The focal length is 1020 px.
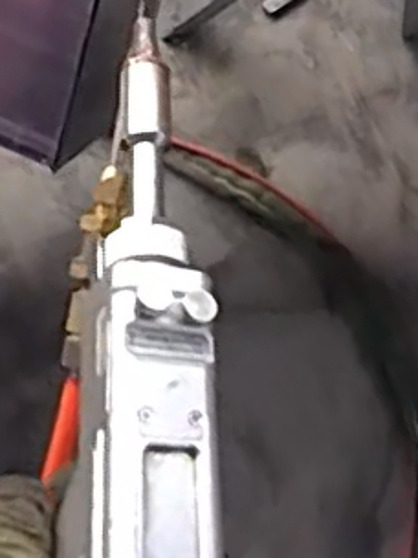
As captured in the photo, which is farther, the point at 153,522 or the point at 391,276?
the point at 391,276

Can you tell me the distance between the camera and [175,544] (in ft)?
0.940

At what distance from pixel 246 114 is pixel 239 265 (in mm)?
188

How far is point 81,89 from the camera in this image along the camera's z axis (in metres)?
0.436

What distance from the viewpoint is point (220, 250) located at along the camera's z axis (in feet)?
4.099

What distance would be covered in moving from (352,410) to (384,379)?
5.2cm

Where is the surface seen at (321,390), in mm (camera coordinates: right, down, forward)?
(133, 129, 1220)

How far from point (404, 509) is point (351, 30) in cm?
57.7

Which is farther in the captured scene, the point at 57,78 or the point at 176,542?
the point at 57,78

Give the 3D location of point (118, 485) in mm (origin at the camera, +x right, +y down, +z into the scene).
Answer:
(-24, 55, 292)

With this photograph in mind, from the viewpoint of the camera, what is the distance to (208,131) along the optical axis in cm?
126.3

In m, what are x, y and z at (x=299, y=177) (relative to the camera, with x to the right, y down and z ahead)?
(0.111, -0.124, 1.242)

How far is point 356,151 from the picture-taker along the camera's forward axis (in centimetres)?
123.8

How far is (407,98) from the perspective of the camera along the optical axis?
4.049ft

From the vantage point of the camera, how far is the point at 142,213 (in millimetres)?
337

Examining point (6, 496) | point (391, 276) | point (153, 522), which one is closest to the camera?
point (153, 522)

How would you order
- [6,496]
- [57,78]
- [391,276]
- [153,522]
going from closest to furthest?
1. [153,522]
2. [6,496]
3. [57,78]
4. [391,276]

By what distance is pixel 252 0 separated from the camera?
126.3 cm

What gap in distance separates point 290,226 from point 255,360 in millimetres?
165

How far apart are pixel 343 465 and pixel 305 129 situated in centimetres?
40.3

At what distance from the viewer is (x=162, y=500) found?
291 mm

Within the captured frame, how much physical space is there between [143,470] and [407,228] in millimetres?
958

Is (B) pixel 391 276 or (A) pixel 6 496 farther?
(B) pixel 391 276
